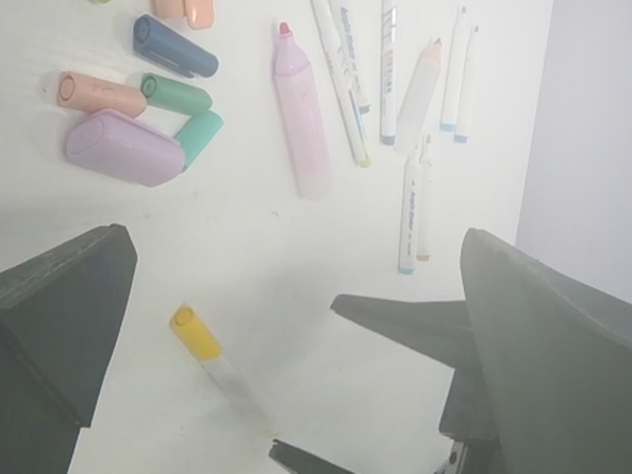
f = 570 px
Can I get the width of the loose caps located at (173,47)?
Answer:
roughly 15 mm
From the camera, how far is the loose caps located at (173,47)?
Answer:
roughly 224 mm
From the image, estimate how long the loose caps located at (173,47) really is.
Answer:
roughly 39 mm
